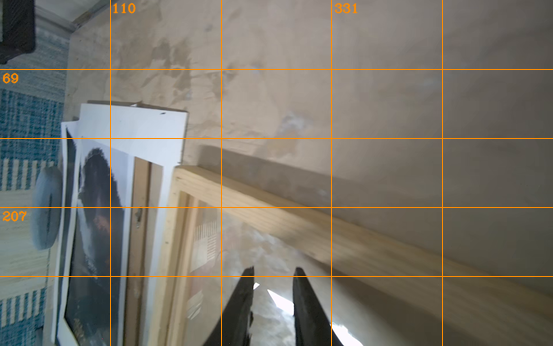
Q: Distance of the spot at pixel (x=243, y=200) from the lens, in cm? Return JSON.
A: {"answer_cm": 11.3}
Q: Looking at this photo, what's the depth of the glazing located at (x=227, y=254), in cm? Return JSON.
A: {"answer_cm": 14.1}
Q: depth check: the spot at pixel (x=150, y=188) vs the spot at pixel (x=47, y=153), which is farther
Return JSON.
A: {"answer": "spot at pixel (x=47, y=153)"}
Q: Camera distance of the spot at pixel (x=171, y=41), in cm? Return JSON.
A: {"answer_cm": 19.2}
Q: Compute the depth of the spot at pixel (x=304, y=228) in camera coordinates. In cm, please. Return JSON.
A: {"answer_cm": 9.0}
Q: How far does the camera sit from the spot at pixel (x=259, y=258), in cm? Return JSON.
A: {"answer_cm": 12.5}
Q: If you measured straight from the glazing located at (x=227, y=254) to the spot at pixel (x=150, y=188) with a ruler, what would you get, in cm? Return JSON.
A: {"answer_cm": 12.0}
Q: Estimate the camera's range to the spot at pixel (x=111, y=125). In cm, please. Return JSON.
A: {"answer_cm": 25.9}
